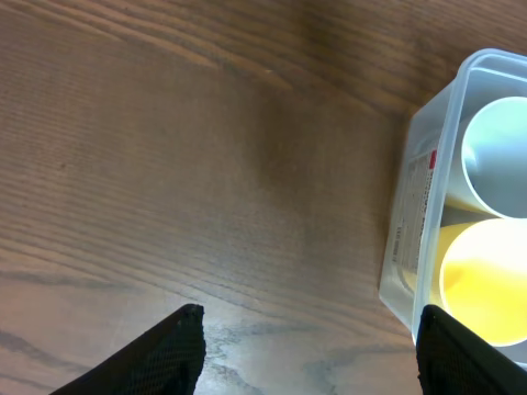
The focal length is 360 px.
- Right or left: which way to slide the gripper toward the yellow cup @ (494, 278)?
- right
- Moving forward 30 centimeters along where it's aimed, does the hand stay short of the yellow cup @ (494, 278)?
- no
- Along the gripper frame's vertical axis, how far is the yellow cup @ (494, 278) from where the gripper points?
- down: 9.0 centimeters
